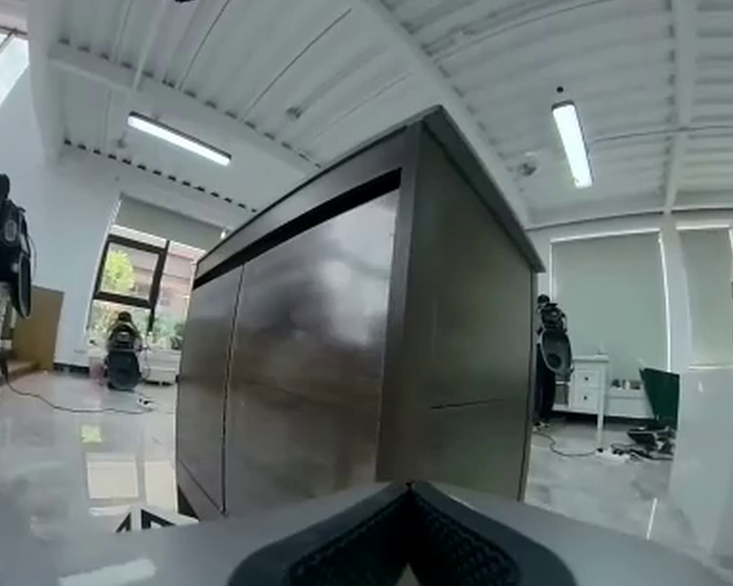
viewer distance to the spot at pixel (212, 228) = 186.1 in
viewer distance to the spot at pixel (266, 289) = 16.8 in
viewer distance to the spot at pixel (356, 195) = 12.9 in
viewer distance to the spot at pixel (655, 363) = 95.1 in
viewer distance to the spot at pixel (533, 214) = 149.5 in
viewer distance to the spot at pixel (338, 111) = 109.0 in
